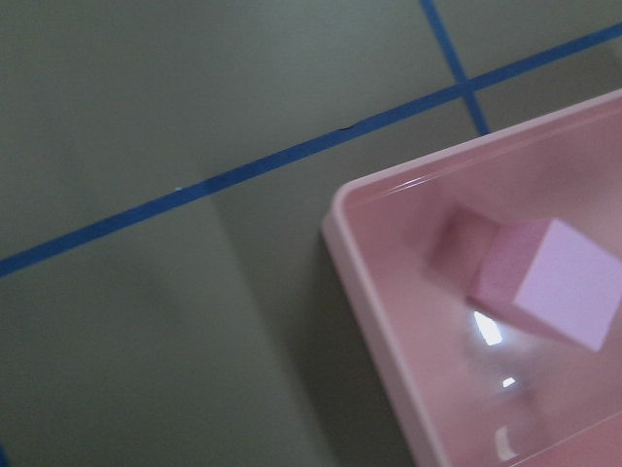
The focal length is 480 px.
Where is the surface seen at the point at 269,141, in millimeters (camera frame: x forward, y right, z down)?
(339, -59, -66)

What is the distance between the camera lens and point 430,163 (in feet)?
0.869

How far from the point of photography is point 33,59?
0.322 meters

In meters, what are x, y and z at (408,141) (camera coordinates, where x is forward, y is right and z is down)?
(0.352, 0.042, -0.068)

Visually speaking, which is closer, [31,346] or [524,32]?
[31,346]

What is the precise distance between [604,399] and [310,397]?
219 millimetres

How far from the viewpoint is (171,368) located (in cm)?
32.5

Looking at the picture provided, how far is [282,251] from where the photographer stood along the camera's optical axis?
0.337 m

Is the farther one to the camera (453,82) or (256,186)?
(453,82)

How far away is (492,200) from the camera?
13.79 inches

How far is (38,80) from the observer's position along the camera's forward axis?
32.2 cm

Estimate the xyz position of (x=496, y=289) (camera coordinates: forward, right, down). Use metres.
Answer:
(0.319, 0.097, 0.038)

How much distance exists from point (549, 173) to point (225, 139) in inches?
9.48

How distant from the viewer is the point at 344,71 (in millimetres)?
349

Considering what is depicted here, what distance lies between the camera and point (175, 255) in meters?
0.328

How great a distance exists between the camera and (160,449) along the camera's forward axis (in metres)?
0.322

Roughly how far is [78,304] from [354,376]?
195 millimetres

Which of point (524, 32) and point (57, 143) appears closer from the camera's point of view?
point (57, 143)

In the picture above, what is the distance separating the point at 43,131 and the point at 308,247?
0.647ft

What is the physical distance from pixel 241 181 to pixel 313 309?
0.104m

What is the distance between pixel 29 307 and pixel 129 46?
0.191 meters
